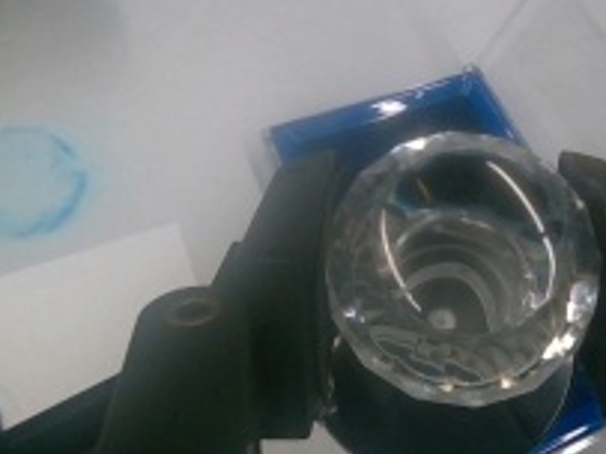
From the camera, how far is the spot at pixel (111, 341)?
213 millimetres

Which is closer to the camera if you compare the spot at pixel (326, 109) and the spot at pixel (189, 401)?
the spot at pixel (189, 401)

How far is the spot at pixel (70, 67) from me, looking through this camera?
263 millimetres

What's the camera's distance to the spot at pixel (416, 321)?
84 millimetres

